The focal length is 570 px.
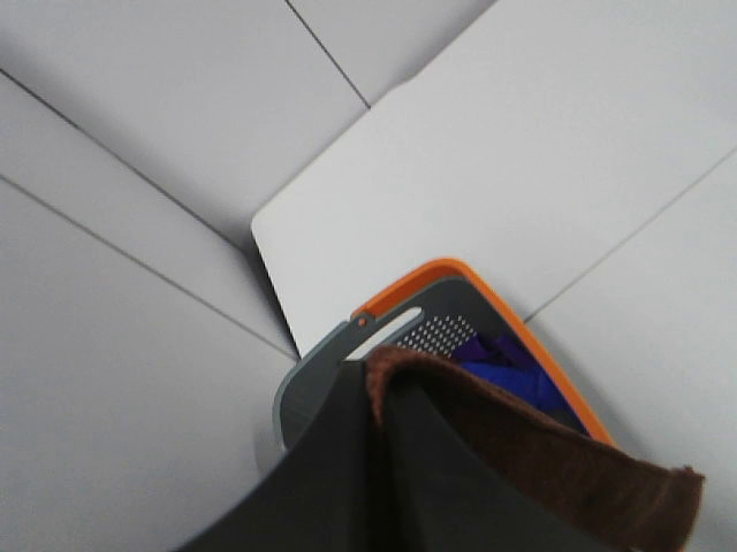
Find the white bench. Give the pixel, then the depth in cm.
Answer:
(484, 173), 88.6 cm

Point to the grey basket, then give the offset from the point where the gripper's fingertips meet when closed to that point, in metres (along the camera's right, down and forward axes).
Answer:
(308, 391), offset (-0.072, 0.141, 0.579)

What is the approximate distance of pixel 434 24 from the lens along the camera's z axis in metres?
1.102

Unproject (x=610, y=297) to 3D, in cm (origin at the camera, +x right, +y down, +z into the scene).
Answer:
(28.6, 5.4, 67.0)

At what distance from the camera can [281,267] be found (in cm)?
105.3

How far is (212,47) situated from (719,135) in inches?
30.86

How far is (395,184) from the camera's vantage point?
99.0 cm

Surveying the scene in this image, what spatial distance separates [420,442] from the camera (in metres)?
0.084

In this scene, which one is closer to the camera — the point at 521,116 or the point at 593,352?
the point at 593,352

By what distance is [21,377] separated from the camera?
447 millimetres

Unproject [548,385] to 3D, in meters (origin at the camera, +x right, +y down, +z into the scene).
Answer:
(0.182, 0.135, 0.571)

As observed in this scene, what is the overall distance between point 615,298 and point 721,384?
141 mm

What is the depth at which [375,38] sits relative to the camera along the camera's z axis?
3.529 ft

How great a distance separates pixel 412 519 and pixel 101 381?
1.732ft

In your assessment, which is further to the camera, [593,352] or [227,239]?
[227,239]

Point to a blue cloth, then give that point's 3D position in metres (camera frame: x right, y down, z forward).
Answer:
(507, 362), at (0.158, 0.126, 0.641)

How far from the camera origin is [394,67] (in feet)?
3.682

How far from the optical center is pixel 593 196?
0.753 m

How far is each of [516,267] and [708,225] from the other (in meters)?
0.224

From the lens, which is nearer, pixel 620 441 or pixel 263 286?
pixel 620 441

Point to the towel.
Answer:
[541,460]
